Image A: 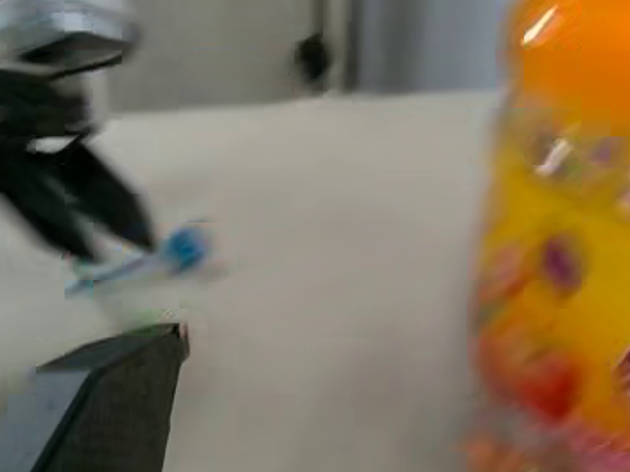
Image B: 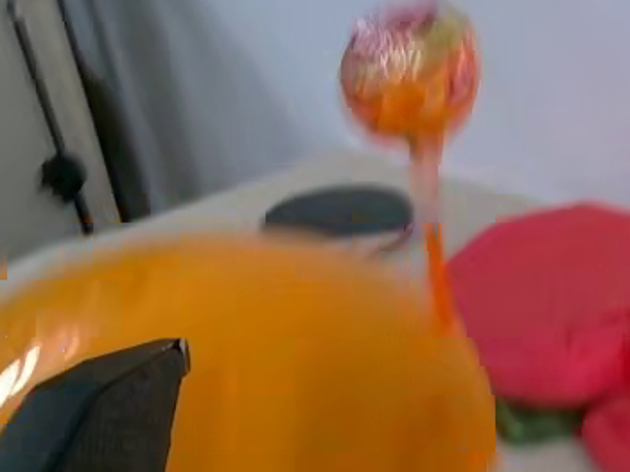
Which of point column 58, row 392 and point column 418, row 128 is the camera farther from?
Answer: point column 418, row 128
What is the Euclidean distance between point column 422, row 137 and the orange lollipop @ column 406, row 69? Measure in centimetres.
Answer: 1.5 centimeters
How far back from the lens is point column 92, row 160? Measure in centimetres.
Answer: 116.7 centimeters
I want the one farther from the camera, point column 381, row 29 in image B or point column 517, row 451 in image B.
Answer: point column 517, row 451 in image B
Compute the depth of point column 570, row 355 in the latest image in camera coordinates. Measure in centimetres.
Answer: 41.1 centimeters
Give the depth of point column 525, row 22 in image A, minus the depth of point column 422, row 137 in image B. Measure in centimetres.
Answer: 5.9 centimeters
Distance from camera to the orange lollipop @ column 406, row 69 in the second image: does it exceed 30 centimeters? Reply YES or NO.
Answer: NO
